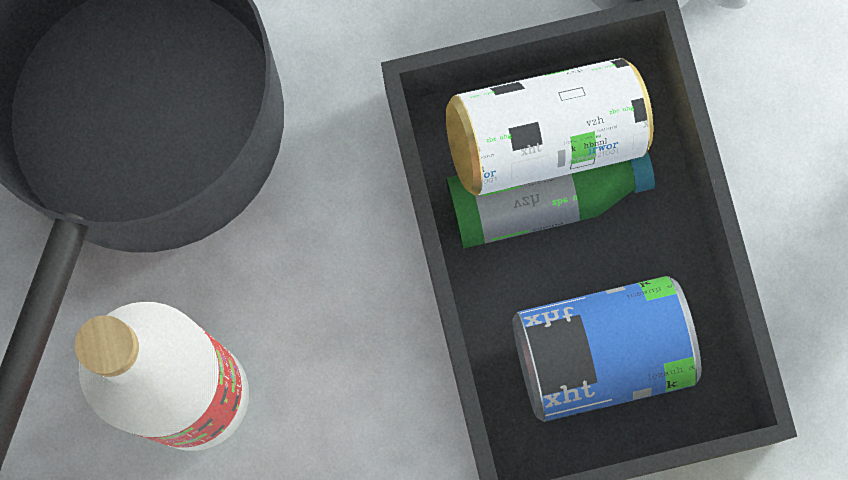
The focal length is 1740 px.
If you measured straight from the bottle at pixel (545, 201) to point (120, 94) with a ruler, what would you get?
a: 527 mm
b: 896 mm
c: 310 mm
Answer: c
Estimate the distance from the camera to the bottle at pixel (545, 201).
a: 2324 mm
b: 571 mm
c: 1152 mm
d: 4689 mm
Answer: c
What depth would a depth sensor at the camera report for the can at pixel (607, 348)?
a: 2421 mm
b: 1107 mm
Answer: b
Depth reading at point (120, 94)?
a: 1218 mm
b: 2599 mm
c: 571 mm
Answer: a
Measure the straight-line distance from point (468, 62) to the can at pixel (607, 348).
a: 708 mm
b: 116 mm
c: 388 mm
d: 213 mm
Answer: d
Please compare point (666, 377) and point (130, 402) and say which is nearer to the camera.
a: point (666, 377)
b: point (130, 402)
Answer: b
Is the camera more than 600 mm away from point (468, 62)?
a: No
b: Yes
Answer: b
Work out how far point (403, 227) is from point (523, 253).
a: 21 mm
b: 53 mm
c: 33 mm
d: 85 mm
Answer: d
